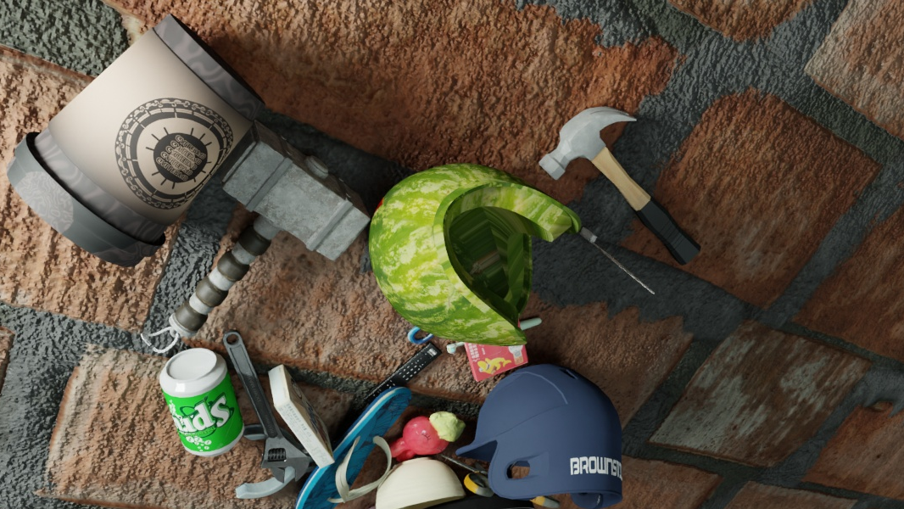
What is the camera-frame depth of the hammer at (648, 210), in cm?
112.8
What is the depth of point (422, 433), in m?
1.240
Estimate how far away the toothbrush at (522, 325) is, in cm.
120.7
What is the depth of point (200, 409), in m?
1.026
